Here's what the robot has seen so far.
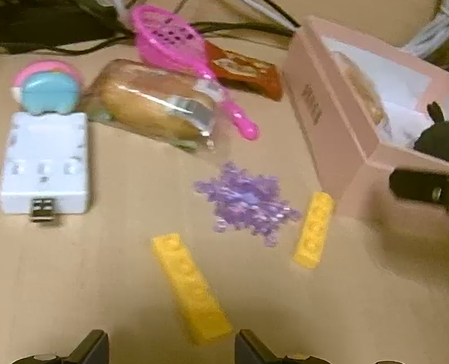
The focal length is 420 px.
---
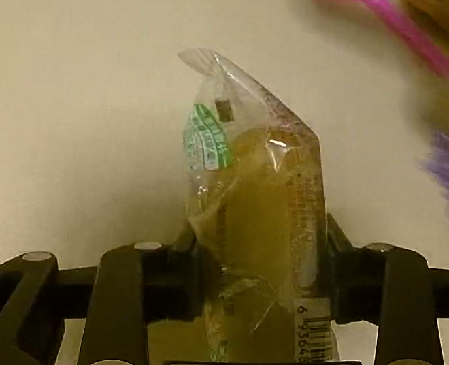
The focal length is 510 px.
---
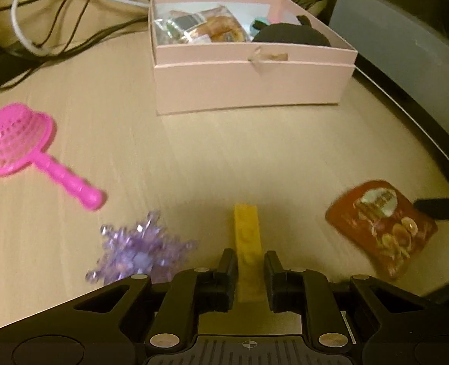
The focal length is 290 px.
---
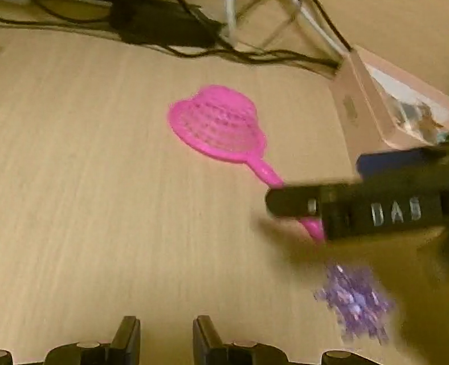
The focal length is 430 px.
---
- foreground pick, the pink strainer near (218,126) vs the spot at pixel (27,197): spot at pixel (27,197)
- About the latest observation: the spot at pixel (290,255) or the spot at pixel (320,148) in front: spot at pixel (290,255)
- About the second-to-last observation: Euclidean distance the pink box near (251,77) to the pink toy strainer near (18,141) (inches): 8.5
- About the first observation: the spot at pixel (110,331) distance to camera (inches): 7.1
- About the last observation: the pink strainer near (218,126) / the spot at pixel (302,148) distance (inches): 4.0
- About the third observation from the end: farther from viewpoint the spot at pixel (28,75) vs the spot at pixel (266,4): spot at pixel (266,4)
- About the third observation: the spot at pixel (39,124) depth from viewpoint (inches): 8.6
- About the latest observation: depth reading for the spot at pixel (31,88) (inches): 11.9
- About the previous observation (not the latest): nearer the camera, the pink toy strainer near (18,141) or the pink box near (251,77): pink toy strainer
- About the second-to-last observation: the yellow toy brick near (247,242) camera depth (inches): 6.7
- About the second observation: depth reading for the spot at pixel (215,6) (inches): 11.0
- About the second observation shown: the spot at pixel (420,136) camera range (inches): 11.7
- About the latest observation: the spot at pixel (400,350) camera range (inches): 10.4
